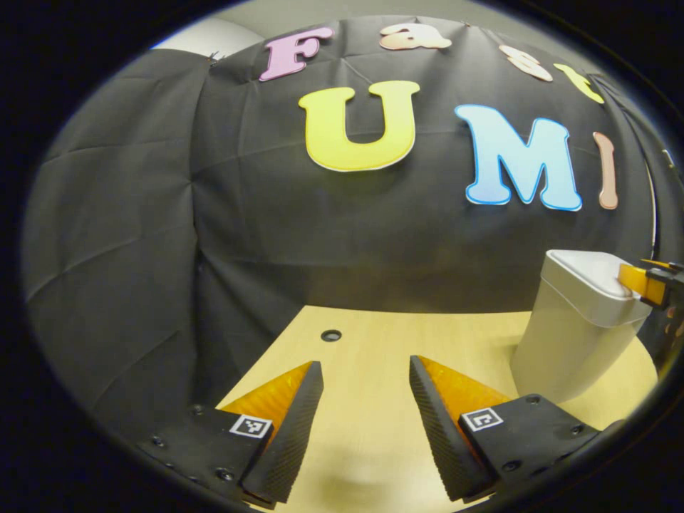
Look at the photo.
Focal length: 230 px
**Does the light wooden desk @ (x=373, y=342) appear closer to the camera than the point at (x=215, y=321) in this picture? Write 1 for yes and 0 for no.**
1

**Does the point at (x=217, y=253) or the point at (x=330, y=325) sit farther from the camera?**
point at (x=217, y=253)

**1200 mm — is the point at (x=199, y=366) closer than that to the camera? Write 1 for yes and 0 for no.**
1

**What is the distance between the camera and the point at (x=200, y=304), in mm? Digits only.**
809

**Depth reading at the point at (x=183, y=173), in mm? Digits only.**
696

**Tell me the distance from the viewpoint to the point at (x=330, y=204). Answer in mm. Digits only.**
637

